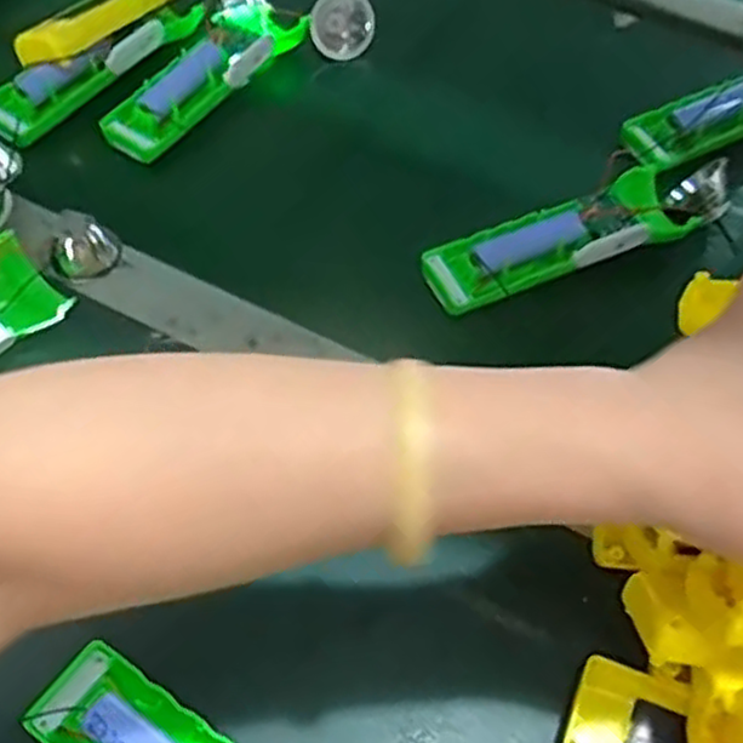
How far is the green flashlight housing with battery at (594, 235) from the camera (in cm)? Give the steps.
Opposite edges: (426, 282), (727, 175)
True span ≈ 18.8 cm
Apparent span = √((727 - 426)² + (282 - 175)²) = 319 px
Focal length ≈ 860 px
Distance = focal length · true span / apparent span = 860 · 18.8 / 319 = 50.7 cm
